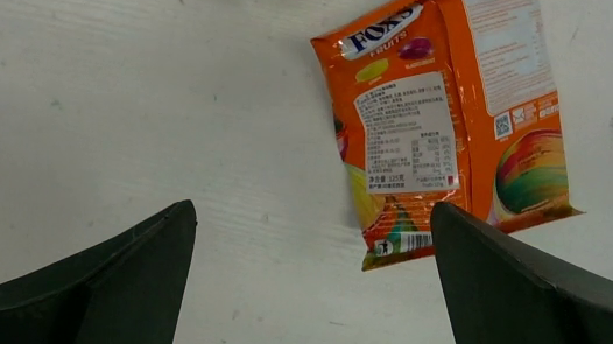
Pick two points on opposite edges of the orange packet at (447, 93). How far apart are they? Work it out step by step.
Real size ≈ 11.7 cm
Edge pixels: (335, 120), (551, 70)
Size in the image = √((551 - 335)² + (120 - 70)²) = 222 px
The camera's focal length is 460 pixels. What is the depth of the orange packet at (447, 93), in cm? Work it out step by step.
Depth = focal length · real size / size in the image = 460 · 11.7 / 222 = 24.2 cm
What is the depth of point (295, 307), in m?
0.284
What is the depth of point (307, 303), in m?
0.283
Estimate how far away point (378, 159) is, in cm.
24.8
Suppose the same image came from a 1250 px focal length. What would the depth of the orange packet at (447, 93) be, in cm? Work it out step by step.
Depth = focal length · real size / size in the image = 1250 · 11.7 / 222 = 65.9 cm
